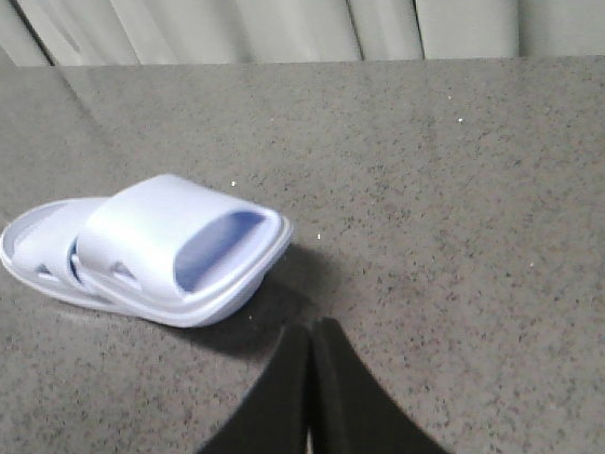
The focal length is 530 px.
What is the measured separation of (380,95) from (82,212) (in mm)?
298

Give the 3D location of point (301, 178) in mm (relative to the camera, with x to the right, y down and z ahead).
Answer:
(0, -42, 463)

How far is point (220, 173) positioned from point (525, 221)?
279mm

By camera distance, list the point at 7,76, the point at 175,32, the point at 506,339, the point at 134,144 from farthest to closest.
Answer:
the point at 7,76
the point at 175,32
the point at 134,144
the point at 506,339

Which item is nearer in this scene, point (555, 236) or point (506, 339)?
point (506, 339)

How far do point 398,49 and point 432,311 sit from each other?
1.124 feet

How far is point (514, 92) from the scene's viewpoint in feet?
1.53

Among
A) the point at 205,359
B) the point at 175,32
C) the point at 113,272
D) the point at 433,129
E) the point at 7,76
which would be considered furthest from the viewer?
the point at 7,76

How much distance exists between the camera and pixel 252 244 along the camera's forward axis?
298 millimetres

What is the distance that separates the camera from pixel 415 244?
0.37m

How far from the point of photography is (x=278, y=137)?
52.5cm

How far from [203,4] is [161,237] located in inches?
17.67

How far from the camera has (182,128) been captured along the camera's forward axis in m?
0.60

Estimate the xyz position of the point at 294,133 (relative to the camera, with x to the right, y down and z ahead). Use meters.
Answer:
(-0.008, -0.093, 0.523)

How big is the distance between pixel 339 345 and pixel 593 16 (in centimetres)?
48.0

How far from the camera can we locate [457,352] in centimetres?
29.8

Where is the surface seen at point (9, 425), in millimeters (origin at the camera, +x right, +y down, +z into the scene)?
(-192, 130, 356)

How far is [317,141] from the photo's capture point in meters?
0.50

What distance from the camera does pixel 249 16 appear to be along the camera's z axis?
639 mm

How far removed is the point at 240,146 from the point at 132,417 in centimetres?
28.7

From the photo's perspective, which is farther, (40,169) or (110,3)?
(110,3)

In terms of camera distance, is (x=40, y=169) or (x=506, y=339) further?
(x=40, y=169)

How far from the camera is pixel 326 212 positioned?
0.42 m
